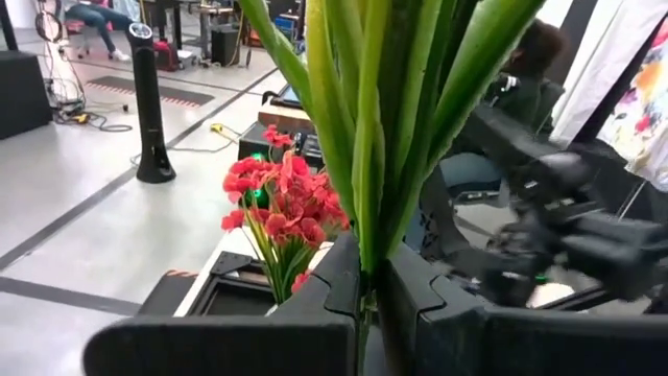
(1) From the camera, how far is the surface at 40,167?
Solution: Its depth is about 2.292 meters.
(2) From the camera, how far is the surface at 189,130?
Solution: Its depth is about 3.211 meters.
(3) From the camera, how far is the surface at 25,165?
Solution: Its depth is about 2.288 meters.
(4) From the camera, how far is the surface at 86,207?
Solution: Its depth is about 2.017 meters.
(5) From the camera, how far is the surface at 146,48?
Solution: Its depth is about 1.995 meters.
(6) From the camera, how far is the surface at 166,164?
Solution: Its depth is about 2.393 meters.
